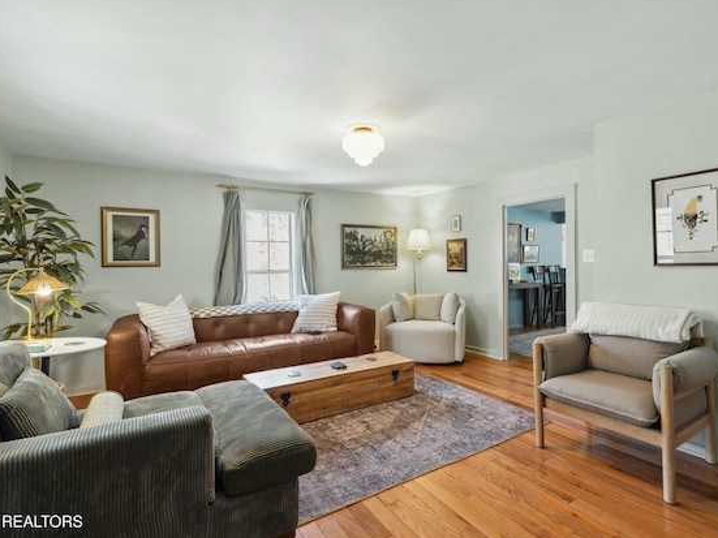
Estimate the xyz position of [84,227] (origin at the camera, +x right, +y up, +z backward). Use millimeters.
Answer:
(-2699, 413, -3787)

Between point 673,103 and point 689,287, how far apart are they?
122 cm

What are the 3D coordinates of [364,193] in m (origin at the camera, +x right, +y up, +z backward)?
(0.09, 1.12, -5.42)

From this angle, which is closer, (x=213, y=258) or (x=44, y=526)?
(x=44, y=526)

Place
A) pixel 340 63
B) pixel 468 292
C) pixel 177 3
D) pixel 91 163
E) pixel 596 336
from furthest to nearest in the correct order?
pixel 468 292
pixel 91 163
pixel 596 336
pixel 340 63
pixel 177 3

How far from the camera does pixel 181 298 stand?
12.9ft

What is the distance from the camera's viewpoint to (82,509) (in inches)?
47.7

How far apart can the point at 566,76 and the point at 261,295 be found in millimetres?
3953

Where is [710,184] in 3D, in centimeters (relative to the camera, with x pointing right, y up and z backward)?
(220, 53, -214)

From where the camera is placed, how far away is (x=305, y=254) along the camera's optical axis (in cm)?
488

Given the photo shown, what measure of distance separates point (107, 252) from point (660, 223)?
4841 mm

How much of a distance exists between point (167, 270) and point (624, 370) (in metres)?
4.32

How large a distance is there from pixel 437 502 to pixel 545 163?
342 centimetres

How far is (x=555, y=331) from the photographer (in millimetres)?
6111

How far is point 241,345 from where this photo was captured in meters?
3.65

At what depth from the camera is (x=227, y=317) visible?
13.6 ft

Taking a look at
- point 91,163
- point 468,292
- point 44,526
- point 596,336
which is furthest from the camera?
point 468,292

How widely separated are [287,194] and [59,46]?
10.2 ft

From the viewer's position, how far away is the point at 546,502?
5.94ft

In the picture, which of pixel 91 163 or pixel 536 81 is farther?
pixel 91 163

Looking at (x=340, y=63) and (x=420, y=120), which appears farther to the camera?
(x=420, y=120)

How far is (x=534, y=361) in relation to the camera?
2.38 meters

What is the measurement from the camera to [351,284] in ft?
17.4
